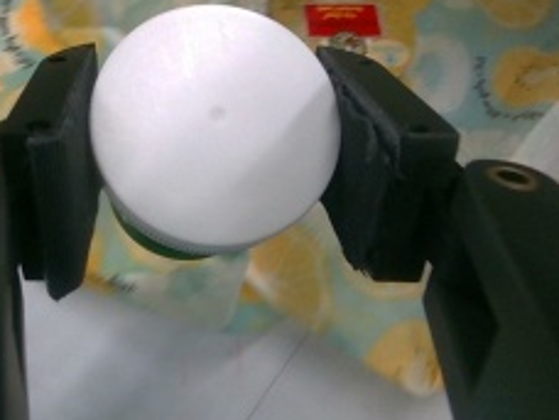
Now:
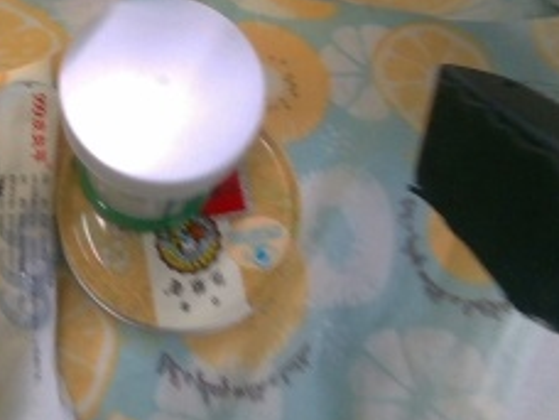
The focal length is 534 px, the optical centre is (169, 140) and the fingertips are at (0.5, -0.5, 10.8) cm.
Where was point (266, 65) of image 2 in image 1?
out of view
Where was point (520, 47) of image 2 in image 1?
out of view
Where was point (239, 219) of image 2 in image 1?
[377, 40]
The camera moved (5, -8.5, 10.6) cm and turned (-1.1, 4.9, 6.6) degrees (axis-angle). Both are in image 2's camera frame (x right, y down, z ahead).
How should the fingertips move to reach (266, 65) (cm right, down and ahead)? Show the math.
In image 1: out of view, so can't triangulate
Depth ≈ 19.6 cm
Right of the camera = (x − centre x) × depth ÷ focal length = (266 − 169) × 19.6 ÷ 534 = 3.6 cm
Down from the camera = (y − centre y) × depth ÷ focal length = (65 − 140) × 19.6 ÷ 534 = -2.8 cm
From the fingertips = (right, down, depth) − fingertips = (3.6, -2.8, 19.6) − (0.5, -0.5, 10.8) = (3.1, -2.3, 8.8) cm
Between the fingers? no
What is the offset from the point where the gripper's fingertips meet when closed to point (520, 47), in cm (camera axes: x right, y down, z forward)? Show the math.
In image 1: out of view, so can't triangulate
Depth ≈ 20.2 cm
Right of the camera = (x − centre x) × depth ÷ focal length = (520 − 169) × 20.2 ÷ 534 = 13.3 cm
Down from the camera = (y − centre y) × depth ÷ focal length = (47 − 140) × 20.2 ÷ 534 = -3.5 cm
From the fingertips = (right, down, depth) − fingertips = (13.3, -3.5, 20.2) − (0.5, -0.5, 10.8) = (12.8, -3.0, 9.4) cm
Between the fingers? no
